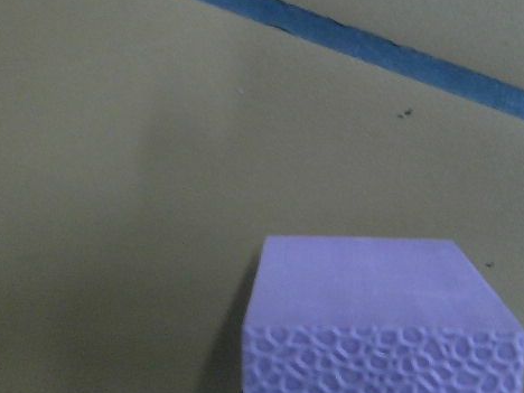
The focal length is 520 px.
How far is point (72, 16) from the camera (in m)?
0.172
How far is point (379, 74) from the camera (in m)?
0.180
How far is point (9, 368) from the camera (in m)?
0.182
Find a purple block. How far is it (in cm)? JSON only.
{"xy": [384, 326], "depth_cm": 11.2}
